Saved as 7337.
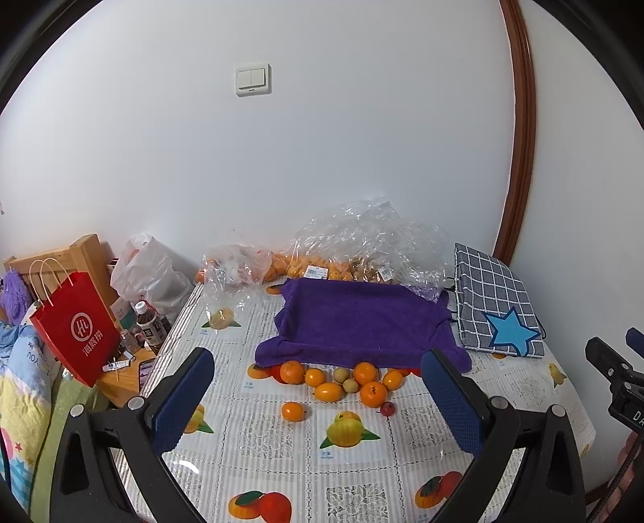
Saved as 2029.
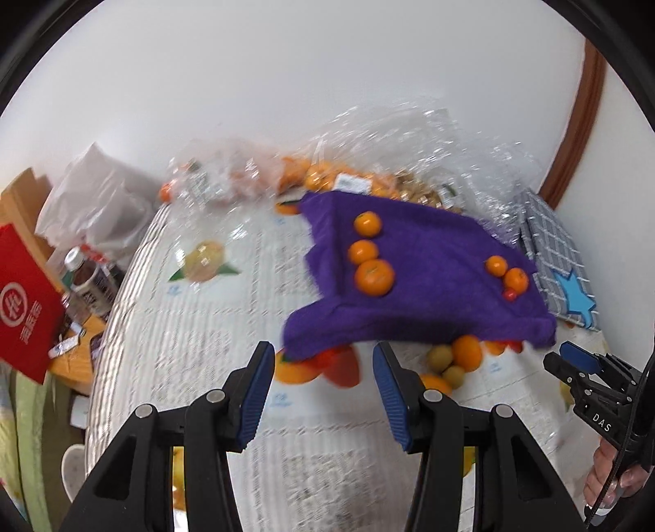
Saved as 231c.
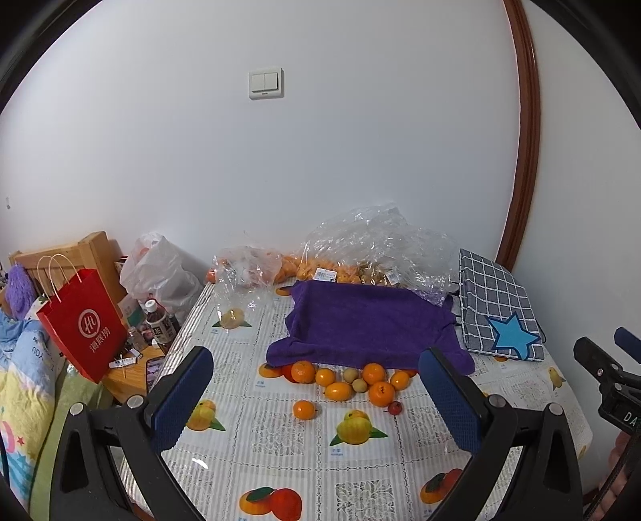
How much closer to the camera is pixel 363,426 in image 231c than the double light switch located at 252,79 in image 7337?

12.8cm

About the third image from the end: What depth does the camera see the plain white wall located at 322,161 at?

58.6cm

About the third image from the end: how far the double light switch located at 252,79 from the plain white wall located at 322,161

29.3cm

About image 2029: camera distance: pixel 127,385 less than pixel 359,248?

Yes

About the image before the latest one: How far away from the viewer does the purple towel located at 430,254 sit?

33.6cm

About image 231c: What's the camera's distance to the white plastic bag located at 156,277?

57.7cm

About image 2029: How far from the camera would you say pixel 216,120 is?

36.1cm

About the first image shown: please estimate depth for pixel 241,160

57.5cm

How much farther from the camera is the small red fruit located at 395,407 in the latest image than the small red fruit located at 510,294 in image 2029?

4.6cm

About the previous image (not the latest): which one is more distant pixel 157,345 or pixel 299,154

Pixel 299,154

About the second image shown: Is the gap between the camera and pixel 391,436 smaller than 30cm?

Yes

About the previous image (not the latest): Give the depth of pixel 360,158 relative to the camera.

39.3cm

